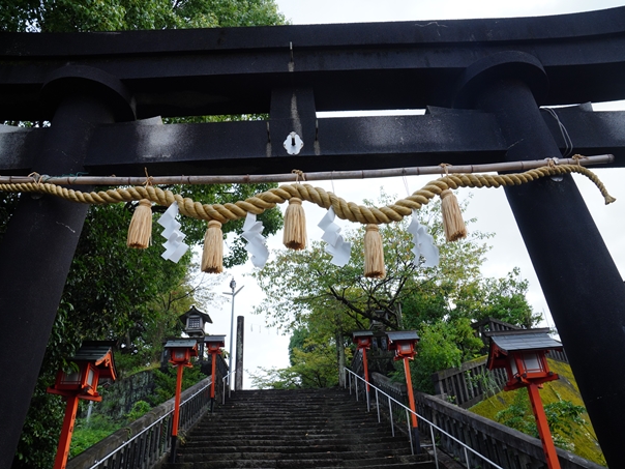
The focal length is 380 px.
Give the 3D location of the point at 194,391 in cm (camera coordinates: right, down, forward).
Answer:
(-274, 363, 874)

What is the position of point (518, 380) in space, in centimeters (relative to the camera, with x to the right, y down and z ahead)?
(240, 170, 455)

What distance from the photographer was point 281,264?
14.4 m

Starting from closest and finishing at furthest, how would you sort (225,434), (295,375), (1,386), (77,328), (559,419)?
(1,386), (77,328), (559,419), (225,434), (295,375)

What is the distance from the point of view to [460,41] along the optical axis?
11.1 feet

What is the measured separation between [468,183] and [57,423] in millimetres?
5055

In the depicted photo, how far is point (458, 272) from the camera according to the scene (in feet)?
40.5

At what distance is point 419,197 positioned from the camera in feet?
7.84

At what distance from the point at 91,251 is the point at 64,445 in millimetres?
2108

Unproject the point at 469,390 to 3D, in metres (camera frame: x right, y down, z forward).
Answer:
(3.36, 3.36, 8.35)

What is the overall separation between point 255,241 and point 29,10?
17.2ft

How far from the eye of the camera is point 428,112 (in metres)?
3.22

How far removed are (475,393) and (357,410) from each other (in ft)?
9.39

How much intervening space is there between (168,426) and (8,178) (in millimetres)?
6002

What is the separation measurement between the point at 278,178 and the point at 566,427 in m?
6.16

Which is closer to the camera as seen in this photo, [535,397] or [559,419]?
[535,397]

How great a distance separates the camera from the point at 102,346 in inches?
162

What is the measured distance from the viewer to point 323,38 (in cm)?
342

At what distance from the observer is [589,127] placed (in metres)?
3.18

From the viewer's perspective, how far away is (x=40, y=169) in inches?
110

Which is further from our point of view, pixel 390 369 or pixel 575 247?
pixel 390 369

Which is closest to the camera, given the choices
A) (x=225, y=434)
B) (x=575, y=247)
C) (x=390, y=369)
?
(x=575, y=247)

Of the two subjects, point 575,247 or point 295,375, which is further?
point 295,375
